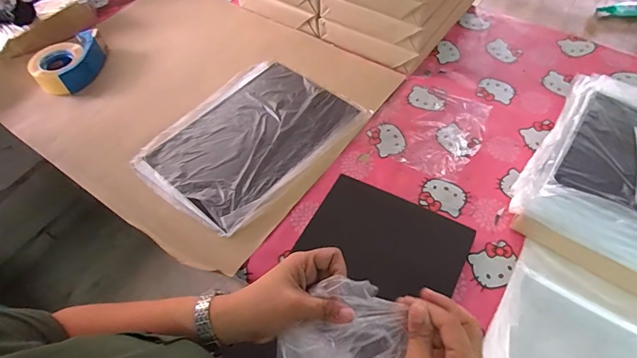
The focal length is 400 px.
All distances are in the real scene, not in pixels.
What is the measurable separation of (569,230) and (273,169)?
1.627ft

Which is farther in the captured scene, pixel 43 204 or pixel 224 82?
pixel 43 204

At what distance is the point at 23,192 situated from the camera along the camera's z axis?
1236mm

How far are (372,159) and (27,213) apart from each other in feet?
3.811

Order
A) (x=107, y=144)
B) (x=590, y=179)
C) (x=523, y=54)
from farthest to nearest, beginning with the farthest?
(x=523, y=54) → (x=107, y=144) → (x=590, y=179)

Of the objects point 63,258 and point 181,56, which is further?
point 63,258

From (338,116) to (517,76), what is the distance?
422 mm

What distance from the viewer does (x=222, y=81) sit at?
904 millimetres

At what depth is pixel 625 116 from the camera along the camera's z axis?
2.205 feet

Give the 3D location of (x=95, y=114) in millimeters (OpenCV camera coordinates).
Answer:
(-487, -140, 872)

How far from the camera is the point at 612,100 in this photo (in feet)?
2.277

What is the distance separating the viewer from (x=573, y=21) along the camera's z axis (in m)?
1.558

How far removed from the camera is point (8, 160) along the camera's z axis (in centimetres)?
116.5

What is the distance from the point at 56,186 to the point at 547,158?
53.84 inches

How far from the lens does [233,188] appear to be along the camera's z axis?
73.2cm

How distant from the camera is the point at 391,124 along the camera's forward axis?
82.6 cm

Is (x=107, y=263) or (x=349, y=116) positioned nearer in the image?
(x=349, y=116)

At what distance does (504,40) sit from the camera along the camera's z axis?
960 millimetres

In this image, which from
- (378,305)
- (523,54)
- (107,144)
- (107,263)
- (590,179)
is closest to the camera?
(378,305)

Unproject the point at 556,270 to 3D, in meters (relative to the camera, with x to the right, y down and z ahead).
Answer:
(0.376, 0.145, 0.632)

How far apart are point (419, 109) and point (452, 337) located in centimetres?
60.5

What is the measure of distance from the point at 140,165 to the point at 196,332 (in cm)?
48.4

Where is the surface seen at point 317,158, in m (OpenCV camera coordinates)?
(-0.003, -0.039, 0.771)
